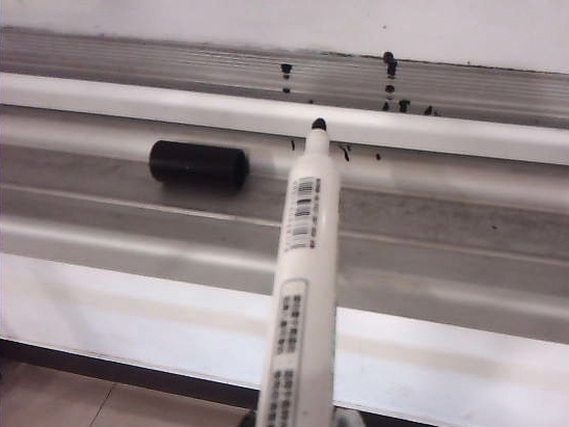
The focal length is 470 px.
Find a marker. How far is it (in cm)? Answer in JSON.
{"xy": [294, 412], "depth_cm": 8.8}
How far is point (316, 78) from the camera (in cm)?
16.6
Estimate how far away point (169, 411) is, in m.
1.141
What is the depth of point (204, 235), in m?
0.155
